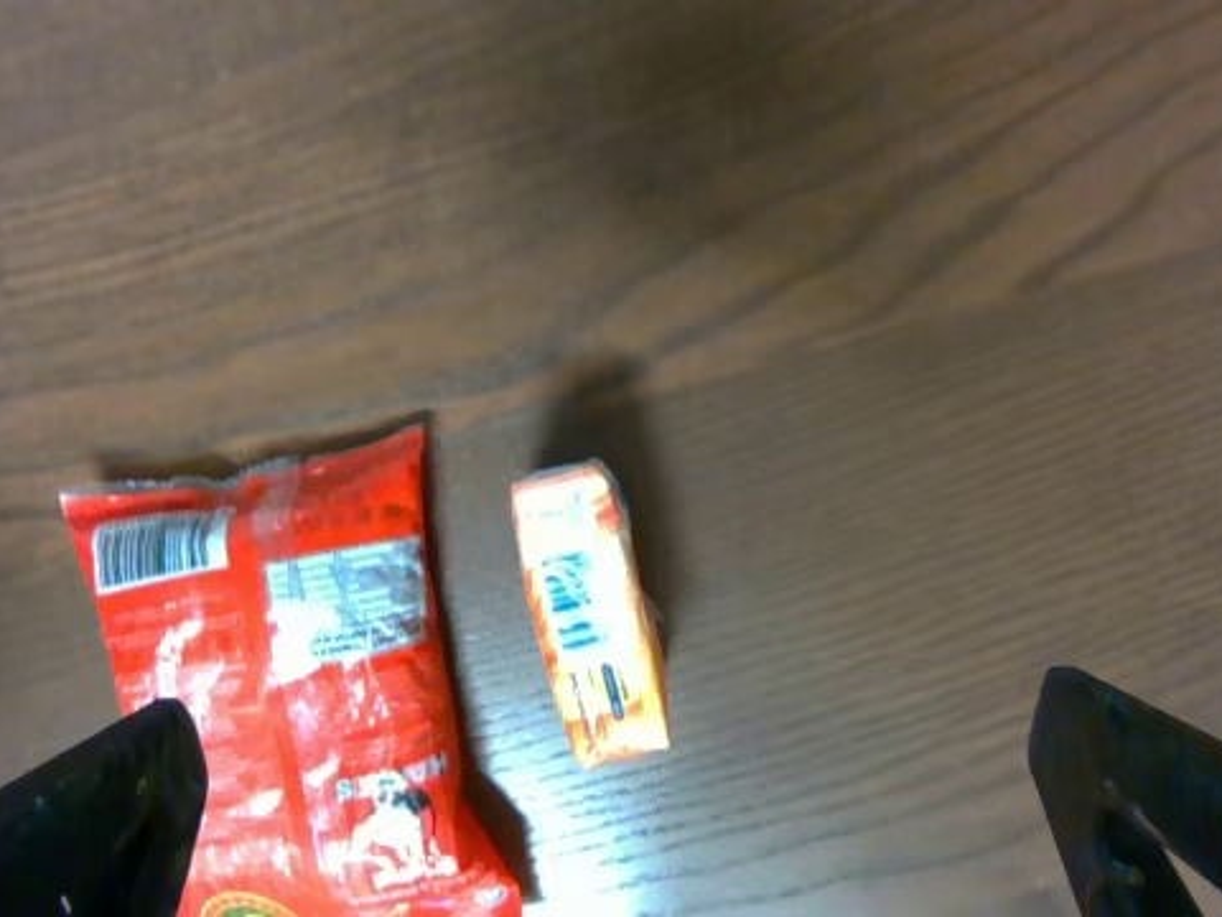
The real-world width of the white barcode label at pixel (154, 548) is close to 2.0 cm.
